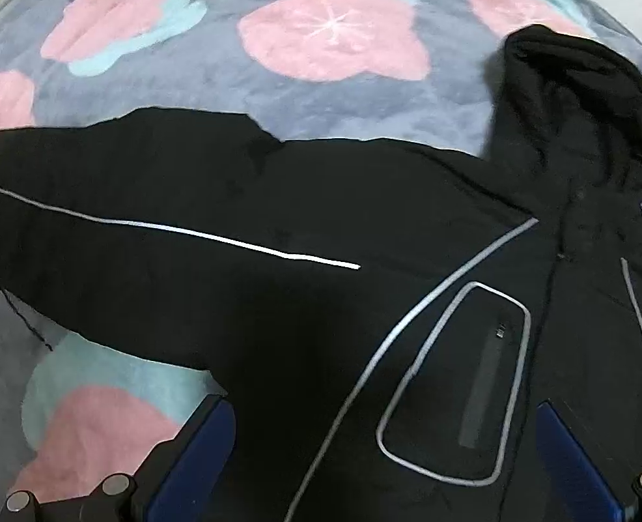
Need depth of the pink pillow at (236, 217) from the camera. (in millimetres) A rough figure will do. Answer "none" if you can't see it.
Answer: none
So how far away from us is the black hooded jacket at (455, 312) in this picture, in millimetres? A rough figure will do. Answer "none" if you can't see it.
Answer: 319 mm
